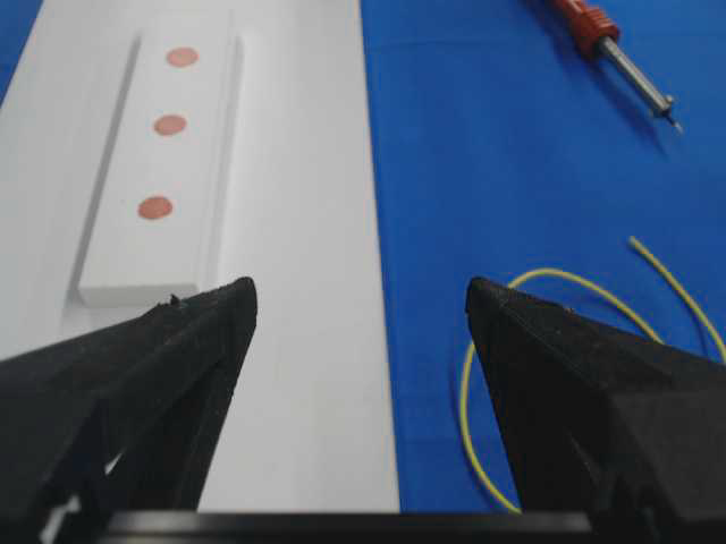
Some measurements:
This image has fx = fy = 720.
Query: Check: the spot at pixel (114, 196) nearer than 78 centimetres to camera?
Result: Yes.
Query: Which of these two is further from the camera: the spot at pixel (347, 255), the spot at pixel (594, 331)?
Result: spot at pixel (347, 255)
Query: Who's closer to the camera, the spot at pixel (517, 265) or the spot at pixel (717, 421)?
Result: spot at pixel (717, 421)
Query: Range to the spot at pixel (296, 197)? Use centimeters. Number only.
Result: 40.4
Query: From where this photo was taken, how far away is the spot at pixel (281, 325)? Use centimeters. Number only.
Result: 34.5
